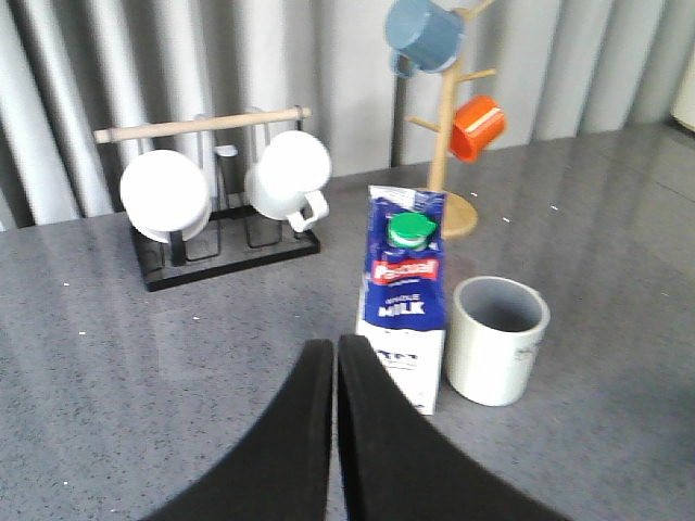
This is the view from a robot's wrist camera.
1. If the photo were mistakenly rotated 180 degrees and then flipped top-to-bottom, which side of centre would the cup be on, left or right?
left
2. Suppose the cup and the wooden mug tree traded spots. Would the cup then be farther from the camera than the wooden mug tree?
yes
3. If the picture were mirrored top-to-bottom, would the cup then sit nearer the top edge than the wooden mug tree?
yes
